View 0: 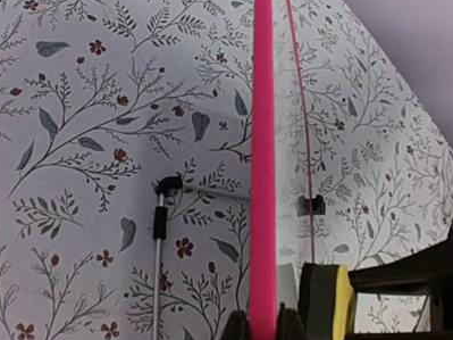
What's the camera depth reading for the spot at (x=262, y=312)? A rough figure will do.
roughly 3 in
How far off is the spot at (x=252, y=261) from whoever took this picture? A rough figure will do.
roughly 4 in
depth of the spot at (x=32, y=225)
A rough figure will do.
roughly 10 in
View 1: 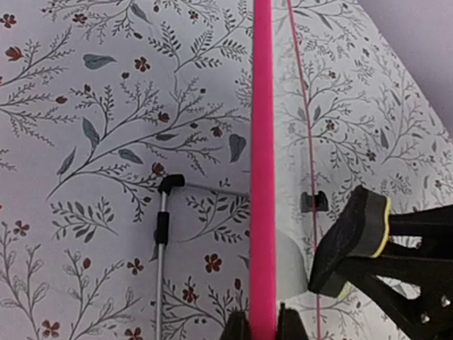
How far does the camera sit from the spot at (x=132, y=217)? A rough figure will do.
roughly 12 in
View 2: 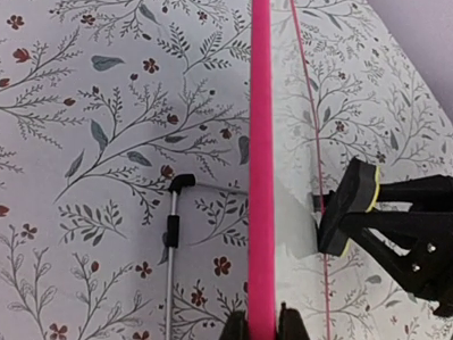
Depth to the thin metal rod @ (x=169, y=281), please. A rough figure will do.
roughly 12 in
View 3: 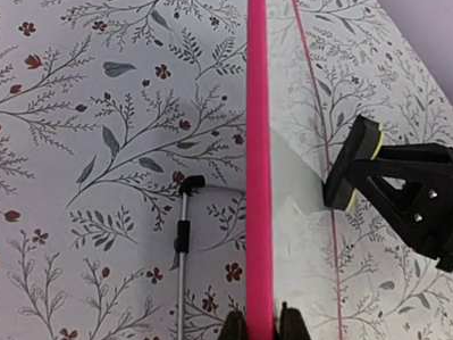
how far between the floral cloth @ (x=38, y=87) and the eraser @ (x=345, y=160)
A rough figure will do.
roughly 10 in
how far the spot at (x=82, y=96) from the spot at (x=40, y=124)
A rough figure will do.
roughly 2 in
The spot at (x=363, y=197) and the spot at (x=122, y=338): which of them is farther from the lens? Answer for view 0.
the spot at (x=363, y=197)
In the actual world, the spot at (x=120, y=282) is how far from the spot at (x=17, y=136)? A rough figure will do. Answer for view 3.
roughly 6 in
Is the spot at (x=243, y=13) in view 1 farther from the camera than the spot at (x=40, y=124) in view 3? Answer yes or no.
yes
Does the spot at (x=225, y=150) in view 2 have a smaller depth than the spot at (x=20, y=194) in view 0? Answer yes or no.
no
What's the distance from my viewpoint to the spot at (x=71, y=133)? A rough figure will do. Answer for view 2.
roughly 12 in
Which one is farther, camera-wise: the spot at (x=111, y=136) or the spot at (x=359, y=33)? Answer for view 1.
the spot at (x=359, y=33)
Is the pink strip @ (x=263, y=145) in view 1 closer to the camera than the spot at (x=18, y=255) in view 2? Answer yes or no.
yes
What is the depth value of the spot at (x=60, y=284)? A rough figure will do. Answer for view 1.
roughly 10 in
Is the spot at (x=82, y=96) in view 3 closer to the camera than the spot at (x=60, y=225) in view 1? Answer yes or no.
no
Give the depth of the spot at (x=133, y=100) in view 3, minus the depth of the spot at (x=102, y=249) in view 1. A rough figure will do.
2 in
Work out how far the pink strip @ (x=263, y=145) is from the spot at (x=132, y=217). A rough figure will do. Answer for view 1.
roughly 9 in
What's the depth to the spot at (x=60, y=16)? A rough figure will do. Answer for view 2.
roughly 13 in
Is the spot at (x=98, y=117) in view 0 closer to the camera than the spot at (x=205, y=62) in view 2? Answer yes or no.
yes
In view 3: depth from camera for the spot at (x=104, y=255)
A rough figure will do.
roughly 11 in
